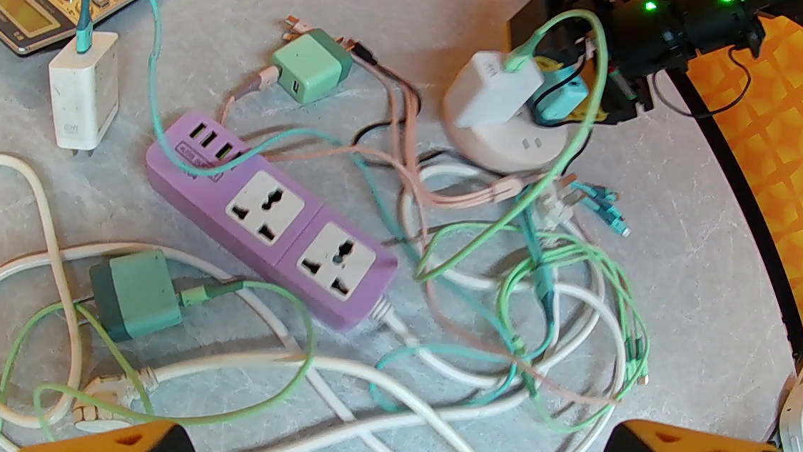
Suppose this photo were printed on window glass so it reads correctly from indoors. Seen from indoors, is the teal plug at 558,97 to the right or left of the purple power strip at 272,217? right
Counting items across the picture from one side, which side, left or right, should you count from for the purple power strip at 272,217 to be counted before the white charger at 497,88? left
If the teal plug at 558,97 were nudged toward the picture's centre line, which way would it travel, left or right? left
